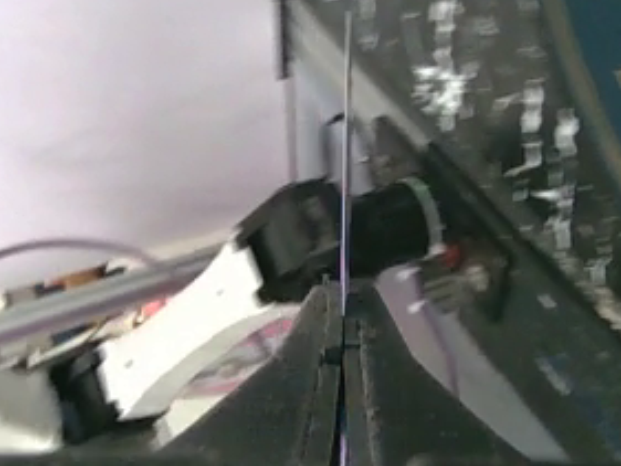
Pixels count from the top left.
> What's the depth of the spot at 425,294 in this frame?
29.4 inches
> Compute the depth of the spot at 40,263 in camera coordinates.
37.7 inches
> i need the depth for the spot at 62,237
37.3 inches
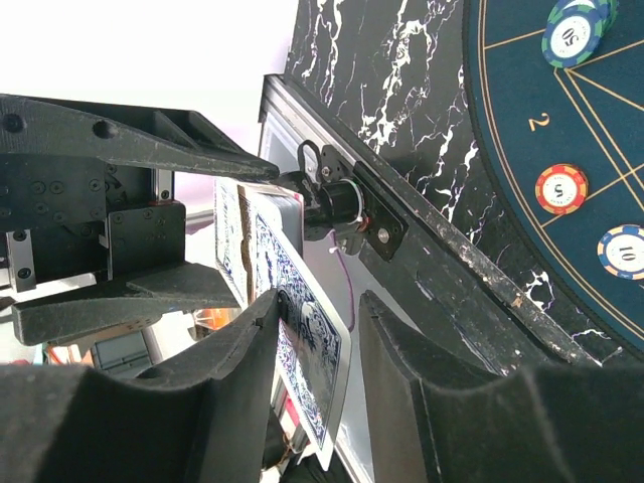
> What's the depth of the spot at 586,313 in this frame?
13.2 inches
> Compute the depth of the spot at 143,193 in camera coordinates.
8.9 inches
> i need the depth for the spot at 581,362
13.9 inches
